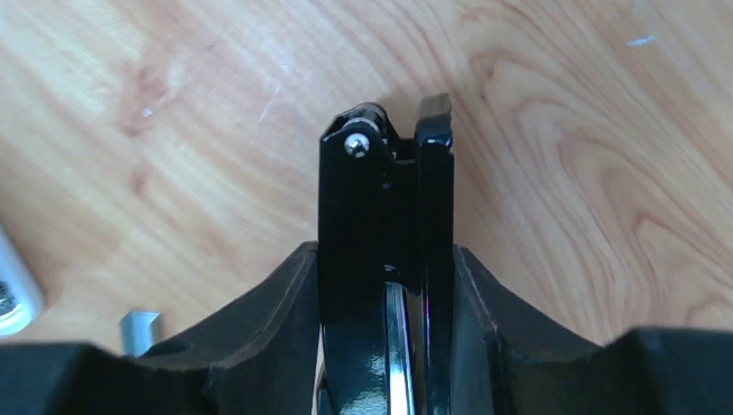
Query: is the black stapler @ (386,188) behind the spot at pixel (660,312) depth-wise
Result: No
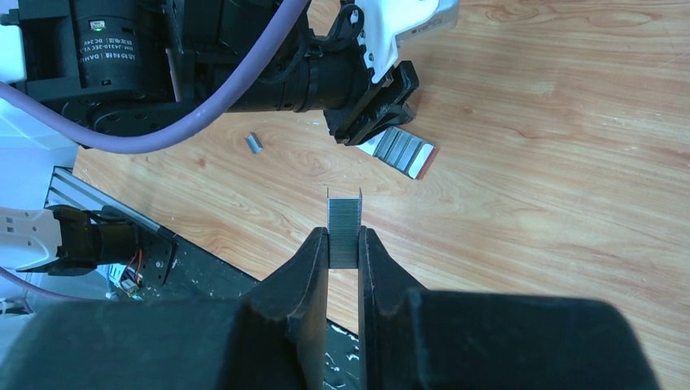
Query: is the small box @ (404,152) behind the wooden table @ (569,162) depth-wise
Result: Yes
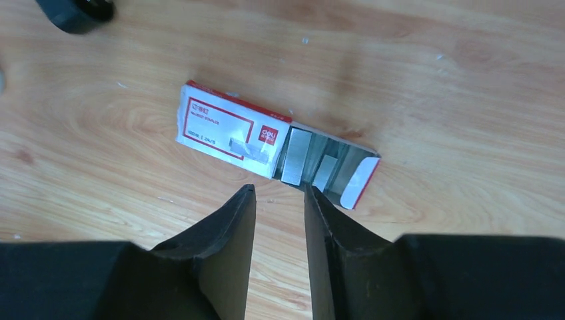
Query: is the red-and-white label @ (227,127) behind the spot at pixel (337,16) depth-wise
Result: Yes
